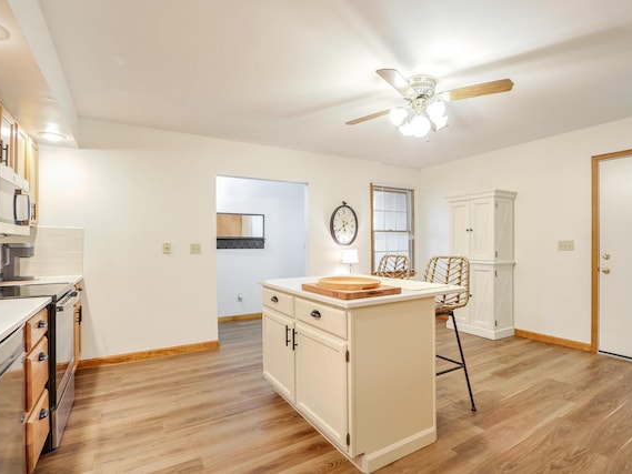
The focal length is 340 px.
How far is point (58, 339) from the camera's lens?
6.46 feet

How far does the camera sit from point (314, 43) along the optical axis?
2.03m

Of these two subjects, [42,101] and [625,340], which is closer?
[42,101]

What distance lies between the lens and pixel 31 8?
1.59m

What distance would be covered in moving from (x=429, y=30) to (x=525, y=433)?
8.01ft

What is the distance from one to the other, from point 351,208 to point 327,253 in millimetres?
761

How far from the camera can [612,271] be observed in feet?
11.0

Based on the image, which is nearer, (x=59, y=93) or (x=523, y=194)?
(x=59, y=93)

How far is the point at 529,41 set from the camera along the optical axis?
1.97m

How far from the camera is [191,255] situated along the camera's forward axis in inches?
146

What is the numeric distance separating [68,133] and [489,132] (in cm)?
403

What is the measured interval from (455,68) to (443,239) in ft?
10.5

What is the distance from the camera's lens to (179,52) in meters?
2.15

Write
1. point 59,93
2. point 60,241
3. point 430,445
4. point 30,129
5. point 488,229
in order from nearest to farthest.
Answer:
1. point 430,445
2. point 59,93
3. point 30,129
4. point 60,241
5. point 488,229

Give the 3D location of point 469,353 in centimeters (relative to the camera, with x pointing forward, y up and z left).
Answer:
(347, -121, -159)

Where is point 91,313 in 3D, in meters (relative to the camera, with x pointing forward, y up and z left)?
(3.26, -0.73, 2.13)

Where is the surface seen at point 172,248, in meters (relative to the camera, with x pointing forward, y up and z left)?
(3.61, -0.12, 1.51)

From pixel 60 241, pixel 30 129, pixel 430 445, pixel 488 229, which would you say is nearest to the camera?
pixel 430 445

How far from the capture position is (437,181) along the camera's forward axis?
5241 mm

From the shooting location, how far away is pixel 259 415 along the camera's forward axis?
230cm

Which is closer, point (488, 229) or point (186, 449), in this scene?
point (186, 449)

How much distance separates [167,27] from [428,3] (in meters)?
1.41

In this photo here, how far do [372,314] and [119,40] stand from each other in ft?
7.04
